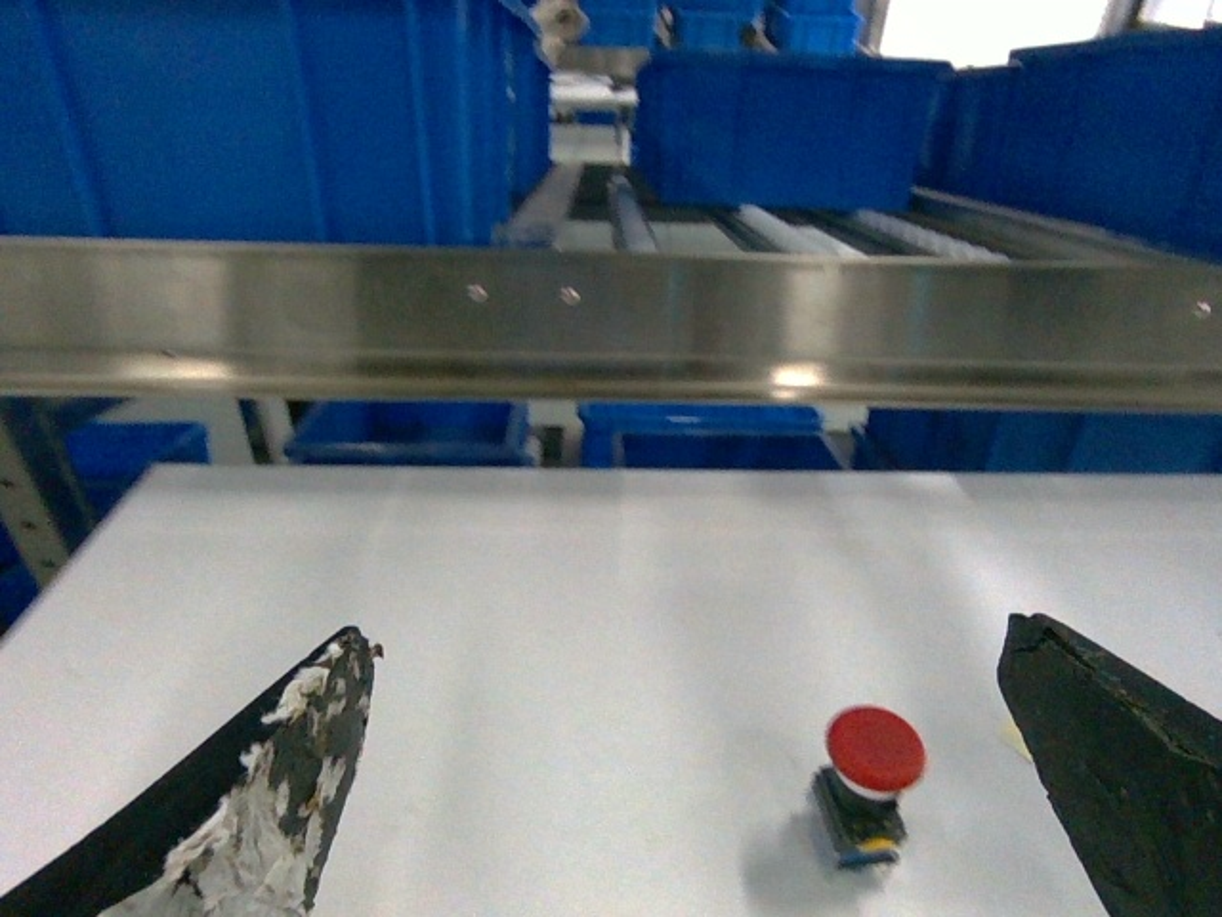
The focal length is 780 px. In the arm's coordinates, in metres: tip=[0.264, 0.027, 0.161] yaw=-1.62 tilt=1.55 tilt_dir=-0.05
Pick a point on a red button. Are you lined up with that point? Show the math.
Red button: at (869, 774)
Going straight down, the gripper lands: below the image
Gap right in the image ≈ 0.085 m
Gap up in the image ≈ 0.114 m
Image right, in the arm's axes = (cos(yaw), sin(yaw)) = (cos(-1.62), sin(-1.62)) = (-0.049, -0.999)
Image up, in the arm's axes = (-sin(yaw), cos(yaw)) = (0.999, -0.049)
Move = gap right × image right + gap up × image up = 0.085 × (-0.049, -0.999) + 0.114 × (0.999, -0.049) = (0.110, -0.091) m
Goal = tip + move = (0.264, 0.027) + (0.110, -0.091) = (0.374, -0.064) m
Distance to move = √(0.110² + (-0.091)²) = 0.143 m
Lined up (within 0.02 m)? 0.143 ≥ 0.02, so no
